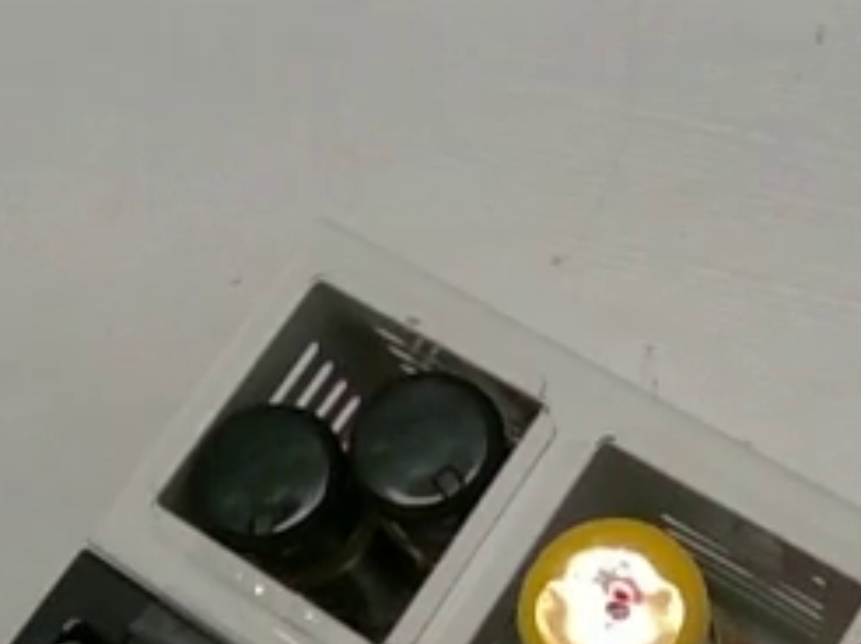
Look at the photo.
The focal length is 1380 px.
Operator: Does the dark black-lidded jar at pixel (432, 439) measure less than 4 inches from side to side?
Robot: Yes
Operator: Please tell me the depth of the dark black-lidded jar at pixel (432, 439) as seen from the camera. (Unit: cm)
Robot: 34.5 centimetres from the camera.
